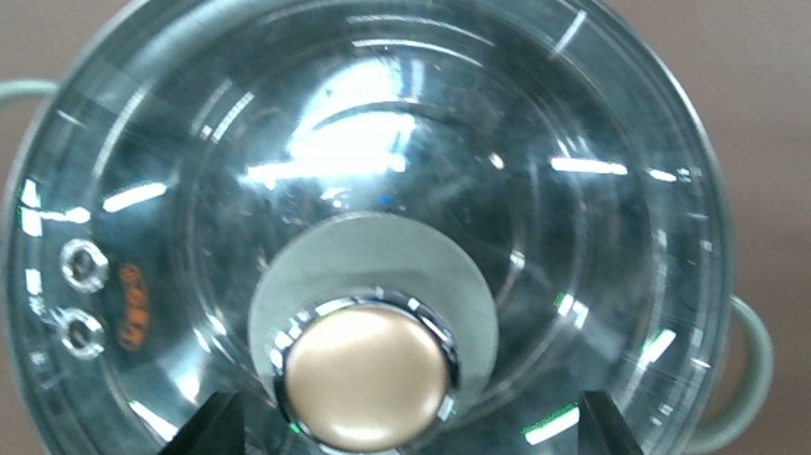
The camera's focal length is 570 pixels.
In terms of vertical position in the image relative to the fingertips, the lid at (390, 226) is further up.
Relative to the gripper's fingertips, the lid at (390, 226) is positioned 0.5 centimetres to the left, 5.3 centimetres up and 1.0 centimetres back.
